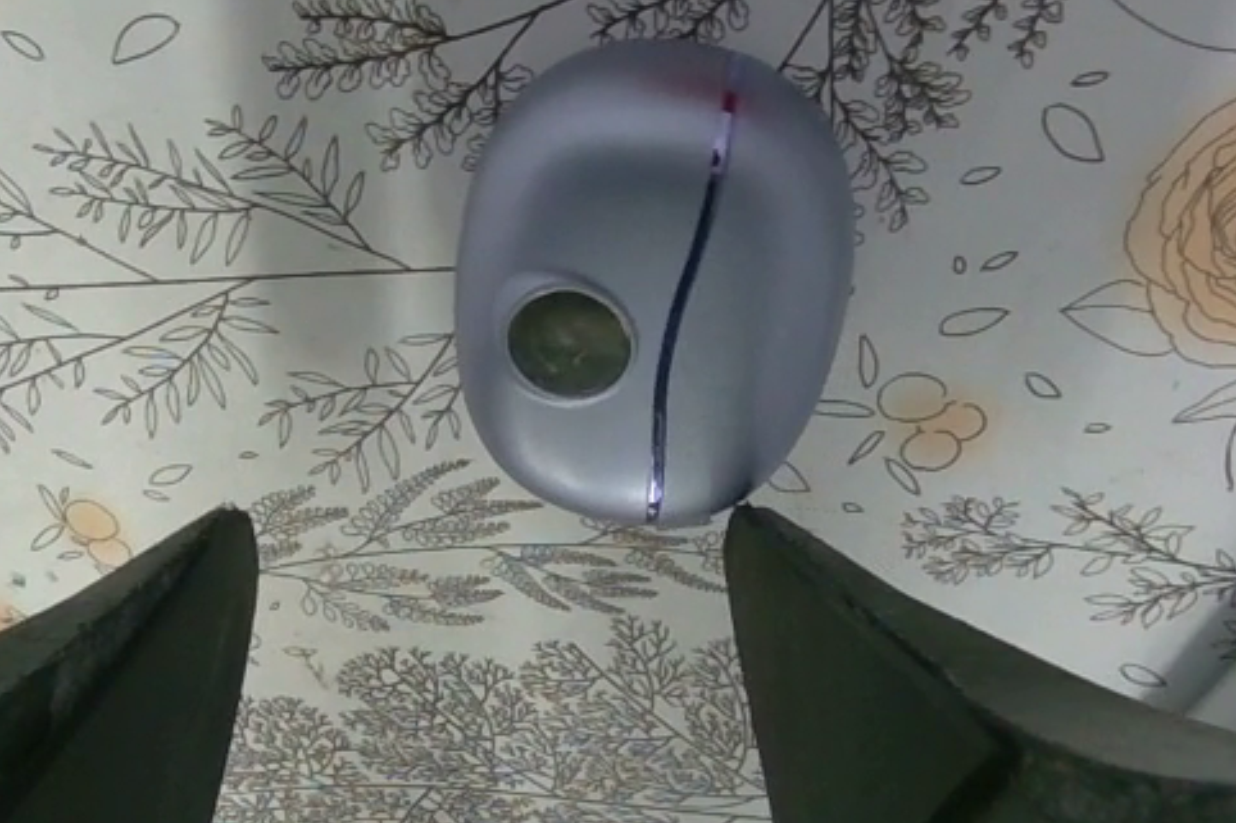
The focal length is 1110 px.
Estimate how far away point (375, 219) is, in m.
0.159
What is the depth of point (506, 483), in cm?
18.1
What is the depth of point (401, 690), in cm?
21.4
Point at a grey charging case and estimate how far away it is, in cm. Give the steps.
Pixel: (655, 257)
Edges: (634, 520), (671, 42)
Size in pixels = √((671 - 634)² + (520 - 42)²) = 479 px
Physical size ≈ 5.9 cm
Depth = focal length · physical size / size in pixels = 1110 · 5.9 / 479 = 13.7 cm
